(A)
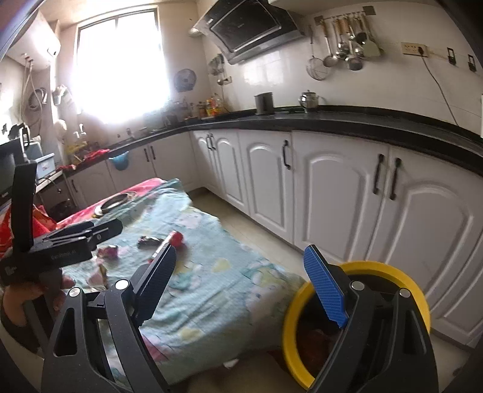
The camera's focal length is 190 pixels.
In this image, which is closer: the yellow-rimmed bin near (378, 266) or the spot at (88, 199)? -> The yellow-rimmed bin near (378, 266)
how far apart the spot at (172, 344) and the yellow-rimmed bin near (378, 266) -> ~0.380 meters
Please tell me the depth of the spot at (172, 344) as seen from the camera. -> ~0.176 meters
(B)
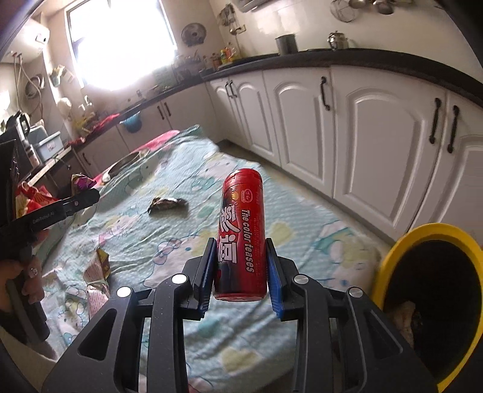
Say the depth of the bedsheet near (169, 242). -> ~0.232 meters
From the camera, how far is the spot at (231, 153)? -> ~1.574 meters
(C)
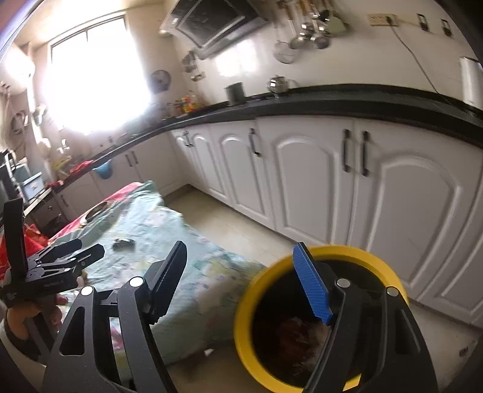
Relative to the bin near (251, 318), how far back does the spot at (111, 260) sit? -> ~0.098 meters
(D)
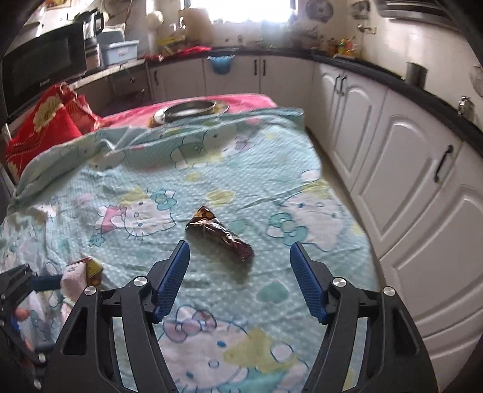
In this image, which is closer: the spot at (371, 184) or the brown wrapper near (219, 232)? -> The brown wrapper near (219, 232)
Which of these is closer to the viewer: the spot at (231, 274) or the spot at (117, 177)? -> The spot at (231, 274)
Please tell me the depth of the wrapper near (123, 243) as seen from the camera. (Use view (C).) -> ~0.386 meters
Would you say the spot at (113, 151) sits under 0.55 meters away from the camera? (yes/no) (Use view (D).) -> Yes
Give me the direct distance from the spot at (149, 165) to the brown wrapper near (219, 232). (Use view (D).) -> ~0.183 meters
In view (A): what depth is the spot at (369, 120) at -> ~0.455 meters
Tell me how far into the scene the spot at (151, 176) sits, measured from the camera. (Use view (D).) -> ~0.257 meters
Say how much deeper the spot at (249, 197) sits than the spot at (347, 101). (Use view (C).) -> ~0.681 meters
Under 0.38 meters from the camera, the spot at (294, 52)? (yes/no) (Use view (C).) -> No
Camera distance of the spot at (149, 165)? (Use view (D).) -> ~0.274 meters
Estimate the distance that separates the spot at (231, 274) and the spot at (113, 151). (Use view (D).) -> ~0.307 meters
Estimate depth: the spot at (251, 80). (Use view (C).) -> ~1.244 meters
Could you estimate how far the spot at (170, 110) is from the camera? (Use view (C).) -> ~1.938 meters
